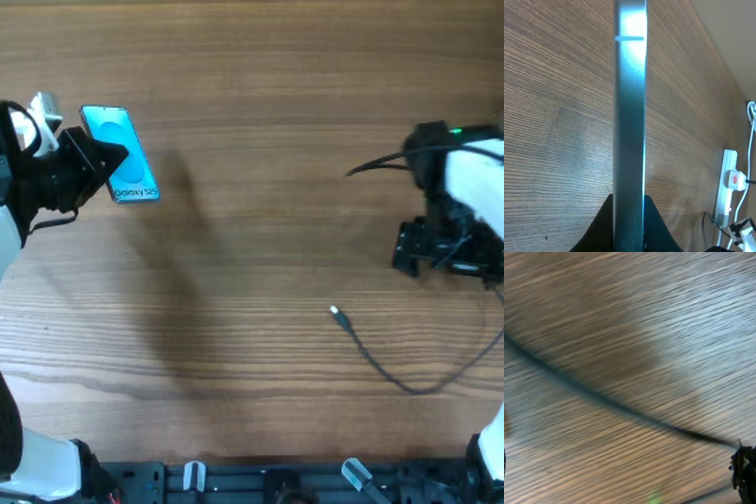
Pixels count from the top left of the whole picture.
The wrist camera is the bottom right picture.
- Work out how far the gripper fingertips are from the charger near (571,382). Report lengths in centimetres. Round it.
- 4 centimetres
